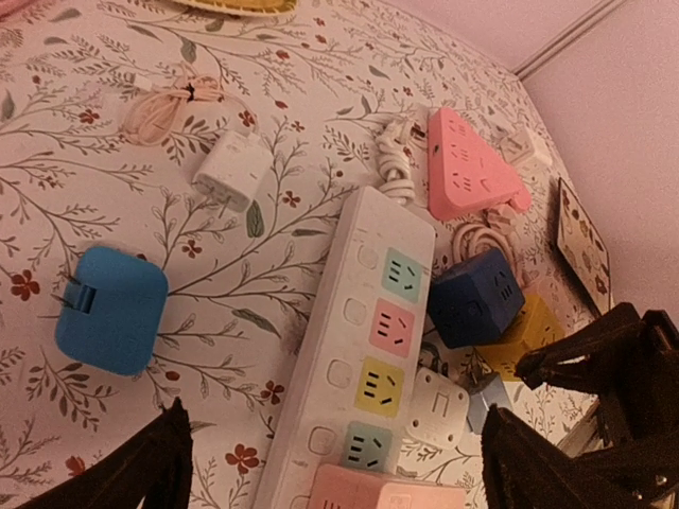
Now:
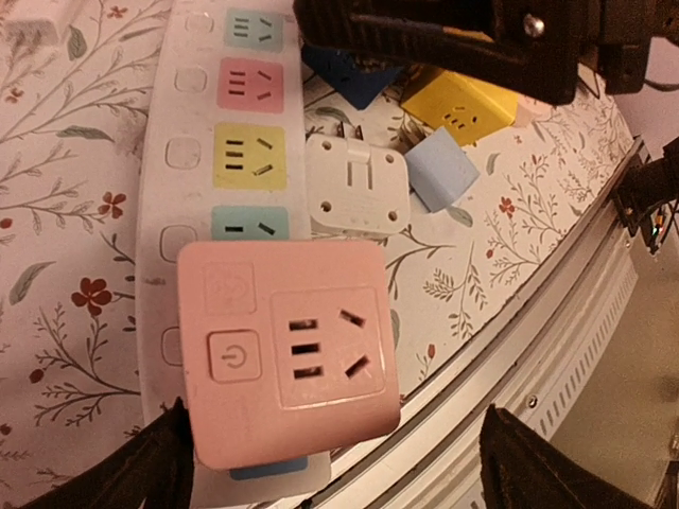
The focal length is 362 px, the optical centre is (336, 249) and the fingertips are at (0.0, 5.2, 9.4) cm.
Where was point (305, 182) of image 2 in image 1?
[407, 412]
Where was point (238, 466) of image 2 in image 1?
out of view
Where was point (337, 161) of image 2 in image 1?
[431, 392]
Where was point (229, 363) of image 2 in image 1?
out of view
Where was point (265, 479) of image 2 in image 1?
out of view
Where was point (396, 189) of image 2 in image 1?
[458, 419]
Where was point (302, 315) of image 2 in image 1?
out of view
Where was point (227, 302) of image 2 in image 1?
out of view
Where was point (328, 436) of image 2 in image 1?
out of view
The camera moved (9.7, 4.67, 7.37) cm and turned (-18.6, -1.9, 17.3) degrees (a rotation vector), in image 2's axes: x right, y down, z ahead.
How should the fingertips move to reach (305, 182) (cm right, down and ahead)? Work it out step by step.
Same point in image 1: (407, 412)
Lens distortion: too large to triangulate
Estimated depth ≈ 16.7 cm
Right of the camera = (x − centre x) × depth / focal length = (305 − 336) × 16.7 / 362 = -1.4 cm
Down from the camera = (y − centre y) × depth / focal length = (182 − 249) × 16.7 / 362 = -3.1 cm
Offset = (right, down, depth) − fingertips = (-1.4, -3.1, 16.7) − (0.0, 5.2, 9.4) = (-1.4, -8.3, 7.3) cm
If I closed now, would that point be between the fingertips? no
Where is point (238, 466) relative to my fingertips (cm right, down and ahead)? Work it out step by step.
Same point in image 1: out of view, so can't triangulate
Estimated depth ≈ 7.7 cm
Right of the camera ≈ -2.5 cm
Down from the camera ≈ 5.4 cm
Offset = (right, down, depth) − fingertips = (-2.5, 5.4, 7.7) − (0.0, 5.2, 9.4) = (-2.5, 0.2, -1.7) cm
If I closed now, would that point be between the fingertips? maybe
